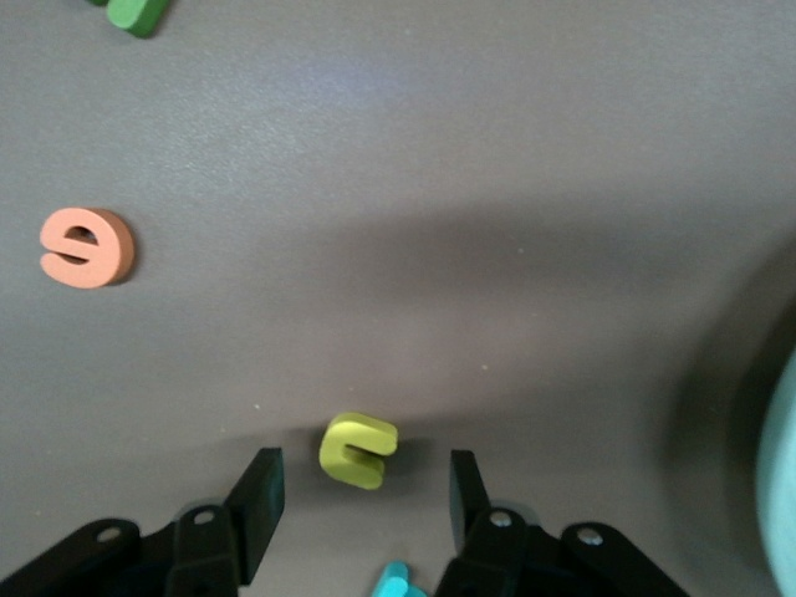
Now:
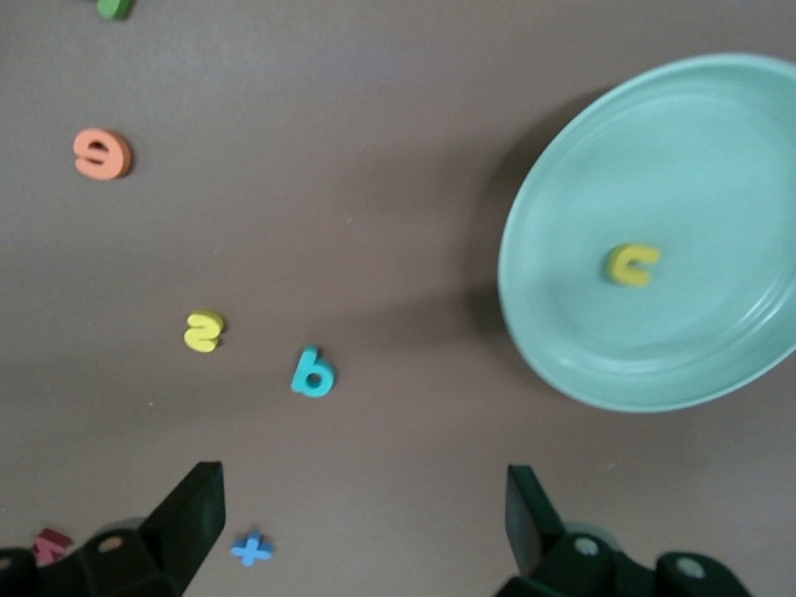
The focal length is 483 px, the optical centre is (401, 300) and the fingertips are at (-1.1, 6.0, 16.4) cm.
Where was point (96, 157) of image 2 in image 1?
[76, 251]
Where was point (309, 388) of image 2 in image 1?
out of view
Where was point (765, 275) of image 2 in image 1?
out of view
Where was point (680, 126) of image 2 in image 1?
out of view
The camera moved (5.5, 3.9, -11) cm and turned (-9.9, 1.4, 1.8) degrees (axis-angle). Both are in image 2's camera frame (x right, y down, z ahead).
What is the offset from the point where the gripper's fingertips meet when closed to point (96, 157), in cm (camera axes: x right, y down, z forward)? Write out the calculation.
Match in image 1: (76, 251)
Lens distortion: small
With the camera's turn undone = (76, 251) rotated by (9.9, -1.4, -1.8) degrees = (45, 174)
Shift in x = 45 - 96 = -51 px
Pixels from centre = 45 - 401 = -356 px
Depth = (focal length * move right - pixels from centre * move ahead) / shift = (483 * 5.5 - (-356) * (-11)) / (-51) = (2656.5 - 3916) / (-51) = -1259.5 / (-51) = 24.7 cm
Right of the camera ~ -15.8 cm
Down from the camera ~ -7.4 cm
From the fingertips = (right, down, depth) - fingertips = (-15.8, -7.4, 24.7) - (-1.1, 6.0, 16.4) = (-14.7, -13.4, 8.3) cm
Would the fingertips close on that exact spot? no
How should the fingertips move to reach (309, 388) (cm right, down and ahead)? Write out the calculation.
Match in image 1: out of view, so can't triangulate
Depth by eye ~ 31.0 cm
Right of the camera = (x - centre x) * depth / focal length = (309 - 401) * 31.0 / 483 = -5.9 cm
Down from the camera = (y - centre y) * depth / focal length = (388 - 300) * 31.0 / 483 = 5.6 cm
From the fingertips = (right, down, depth) - fingertips = (-5.9, 5.6, 31.0) - (-1.1, 6.0, 16.4) = (-4.8, -0.4, 14.6) cm
Would the fingertips close on that exact spot? no
